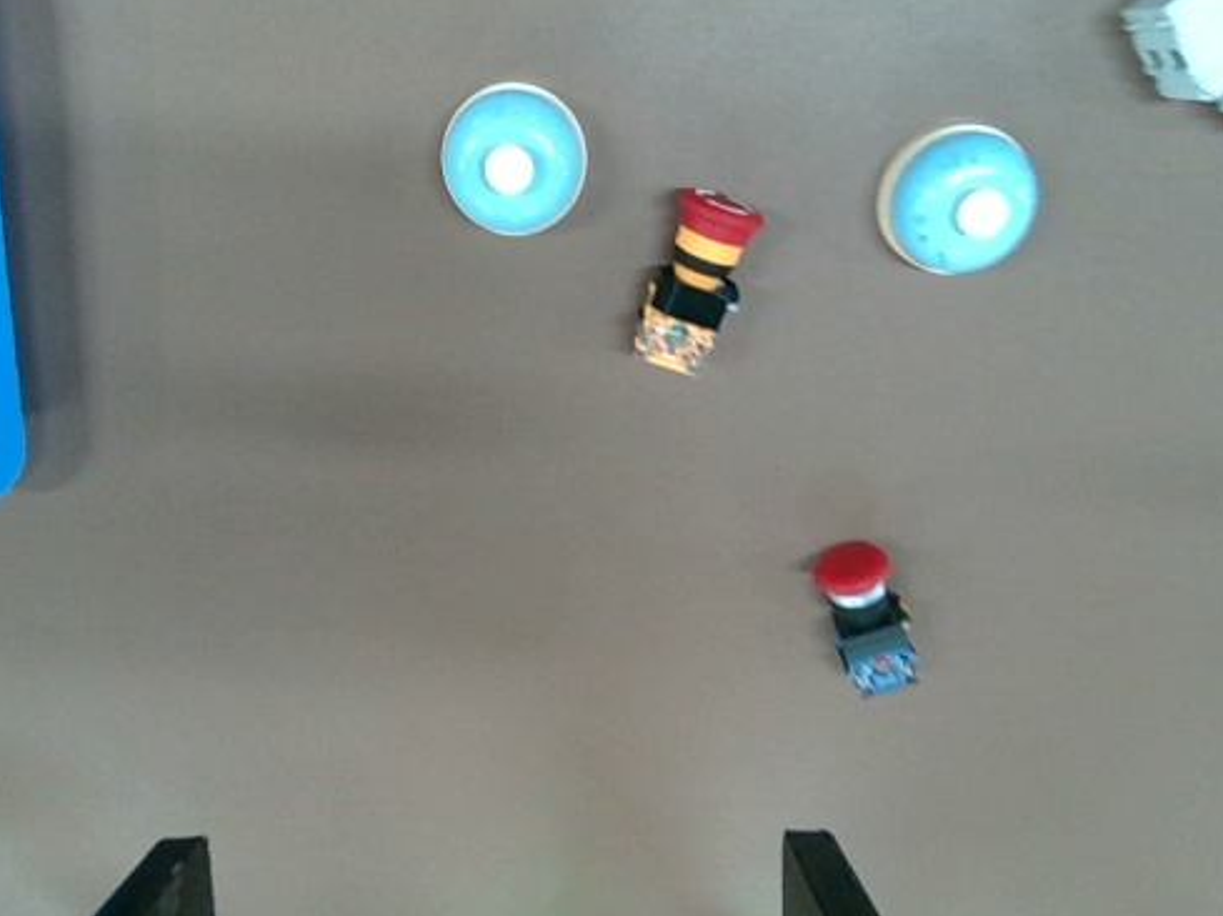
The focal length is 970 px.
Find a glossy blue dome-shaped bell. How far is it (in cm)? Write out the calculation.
Location: (959, 196)
Edge pixels: (879, 200), (1036, 200)
Size in the image = 1036 − 879 = 157 px
Real size ≈ 6.4 cm
Depth = focal length × real size / size in the image = 970 × 6.4 / 157 = 39.5 cm
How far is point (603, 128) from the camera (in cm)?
42.8
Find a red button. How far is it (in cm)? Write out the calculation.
Location: (851, 569)
Edge pixels: (817, 578), (889, 560)
Size in the image = √((889 − 817)² + (578 − 560)²) = 74 px
Real size ≈ 3.7 cm
Depth = focal length × real size / size in the image = 970 × 3.7 / 74 = 48.5 cm
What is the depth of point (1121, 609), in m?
0.518
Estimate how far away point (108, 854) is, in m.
0.622
